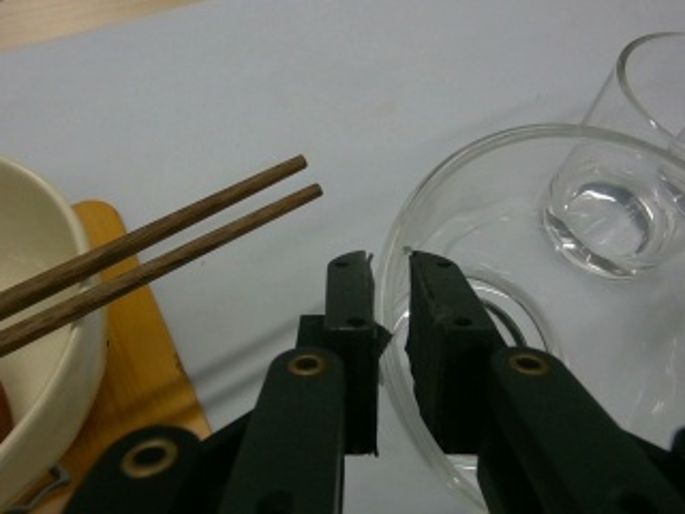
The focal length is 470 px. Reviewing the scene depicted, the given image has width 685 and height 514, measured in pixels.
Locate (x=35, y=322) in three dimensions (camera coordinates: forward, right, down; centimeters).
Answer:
(11.2, -7.4, 1.6)

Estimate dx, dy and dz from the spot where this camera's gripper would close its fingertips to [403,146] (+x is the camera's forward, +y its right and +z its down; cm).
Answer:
(14.1, 2.2, -6.8)

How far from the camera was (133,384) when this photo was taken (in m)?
0.175

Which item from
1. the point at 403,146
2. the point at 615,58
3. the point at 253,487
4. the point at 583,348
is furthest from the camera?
the point at 615,58

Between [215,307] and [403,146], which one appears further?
[403,146]

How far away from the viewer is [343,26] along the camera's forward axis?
306mm

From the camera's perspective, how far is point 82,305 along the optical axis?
11.5cm

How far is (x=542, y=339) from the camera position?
0.194 metres

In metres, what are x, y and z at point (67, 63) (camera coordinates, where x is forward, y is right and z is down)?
(0.268, -0.159, -0.112)

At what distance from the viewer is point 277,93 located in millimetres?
269

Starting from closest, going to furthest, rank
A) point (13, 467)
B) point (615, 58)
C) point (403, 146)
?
point (13, 467), point (403, 146), point (615, 58)

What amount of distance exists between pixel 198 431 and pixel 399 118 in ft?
0.630

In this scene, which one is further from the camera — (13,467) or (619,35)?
(619,35)

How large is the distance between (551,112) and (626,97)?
128 mm

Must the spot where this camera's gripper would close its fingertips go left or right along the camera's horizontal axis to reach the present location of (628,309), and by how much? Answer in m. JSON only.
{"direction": "right", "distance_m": 0.113}

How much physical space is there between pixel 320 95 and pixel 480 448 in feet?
0.767

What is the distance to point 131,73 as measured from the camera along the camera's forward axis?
268 millimetres

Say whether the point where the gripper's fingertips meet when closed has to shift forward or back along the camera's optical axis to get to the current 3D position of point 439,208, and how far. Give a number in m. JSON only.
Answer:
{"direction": "forward", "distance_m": 0.070}

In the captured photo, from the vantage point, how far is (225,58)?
0.280 m

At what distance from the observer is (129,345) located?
0.182m

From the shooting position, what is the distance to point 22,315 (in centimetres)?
15.1

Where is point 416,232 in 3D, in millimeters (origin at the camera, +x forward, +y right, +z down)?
(179, 29, -9)

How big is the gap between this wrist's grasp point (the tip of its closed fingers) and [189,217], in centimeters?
6.1

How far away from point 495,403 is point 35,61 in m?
0.312

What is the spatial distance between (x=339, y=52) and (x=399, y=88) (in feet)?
0.155

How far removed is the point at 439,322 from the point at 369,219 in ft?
0.494

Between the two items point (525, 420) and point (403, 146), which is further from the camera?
point (403, 146)
